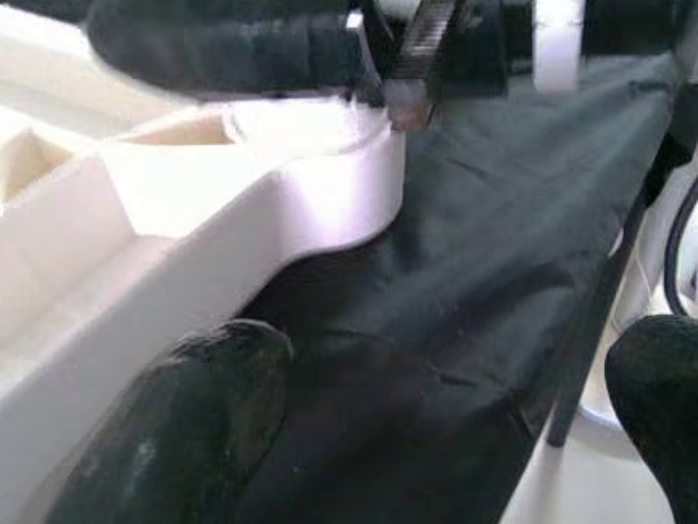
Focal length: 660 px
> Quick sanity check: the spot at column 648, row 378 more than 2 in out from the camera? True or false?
True
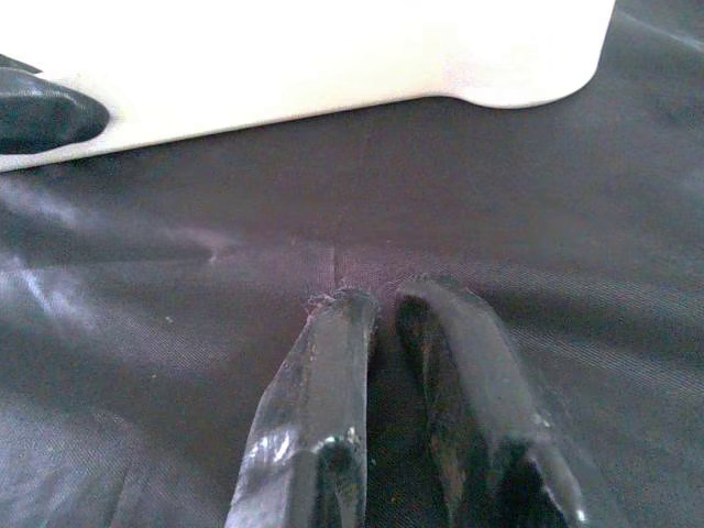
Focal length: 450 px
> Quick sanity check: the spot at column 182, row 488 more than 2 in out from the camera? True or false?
True
